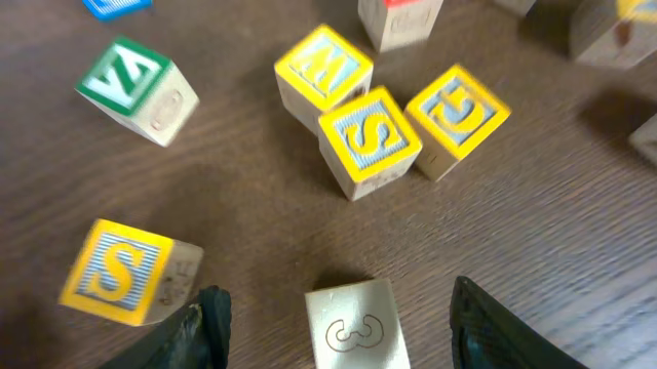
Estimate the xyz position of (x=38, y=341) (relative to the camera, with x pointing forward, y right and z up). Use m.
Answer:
(0.139, -0.122, -0.066)

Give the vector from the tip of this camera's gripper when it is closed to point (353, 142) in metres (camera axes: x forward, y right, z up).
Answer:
(0.034, 0.010, 0.050)

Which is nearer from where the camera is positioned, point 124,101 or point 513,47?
point 124,101

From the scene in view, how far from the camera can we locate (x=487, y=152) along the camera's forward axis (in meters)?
0.160

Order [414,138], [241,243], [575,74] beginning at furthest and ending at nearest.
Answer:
[575,74]
[241,243]
[414,138]

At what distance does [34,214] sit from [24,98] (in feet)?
0.214

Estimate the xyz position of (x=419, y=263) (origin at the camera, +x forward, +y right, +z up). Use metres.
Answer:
(0.146, 0.039, -0.034)

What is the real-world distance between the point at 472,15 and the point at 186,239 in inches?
7.49

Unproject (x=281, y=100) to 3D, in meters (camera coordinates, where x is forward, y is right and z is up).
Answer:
(0.170, -0.024, 0.043)

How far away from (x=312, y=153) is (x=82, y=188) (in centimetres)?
11.1

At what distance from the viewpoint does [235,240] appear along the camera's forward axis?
5.91 inches

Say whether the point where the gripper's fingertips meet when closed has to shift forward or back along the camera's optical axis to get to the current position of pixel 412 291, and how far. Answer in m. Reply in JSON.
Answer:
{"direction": "forward", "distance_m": 0.047}

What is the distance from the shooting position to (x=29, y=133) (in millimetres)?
166

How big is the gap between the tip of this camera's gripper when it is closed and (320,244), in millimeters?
54

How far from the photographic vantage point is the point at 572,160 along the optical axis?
0.519 ft

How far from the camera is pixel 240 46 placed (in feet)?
0.590

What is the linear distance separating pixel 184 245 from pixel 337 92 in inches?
3.39

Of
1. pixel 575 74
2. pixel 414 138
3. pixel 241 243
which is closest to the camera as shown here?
pixel 414 138

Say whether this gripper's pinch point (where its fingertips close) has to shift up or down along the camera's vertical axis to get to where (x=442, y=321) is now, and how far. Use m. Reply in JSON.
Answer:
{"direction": "down", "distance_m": 0.023}

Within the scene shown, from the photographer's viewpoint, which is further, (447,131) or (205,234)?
(205,234)

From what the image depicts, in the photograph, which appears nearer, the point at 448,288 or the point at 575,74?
the point at 448,288

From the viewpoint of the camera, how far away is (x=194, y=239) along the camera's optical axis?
0.151 meters

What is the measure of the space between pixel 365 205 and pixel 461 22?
4.65 inches

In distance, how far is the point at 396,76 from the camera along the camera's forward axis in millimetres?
173

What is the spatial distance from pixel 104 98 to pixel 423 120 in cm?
13.2

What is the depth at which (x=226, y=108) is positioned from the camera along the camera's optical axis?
169 millimetres

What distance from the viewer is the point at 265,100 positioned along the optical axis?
17.0 centimetres
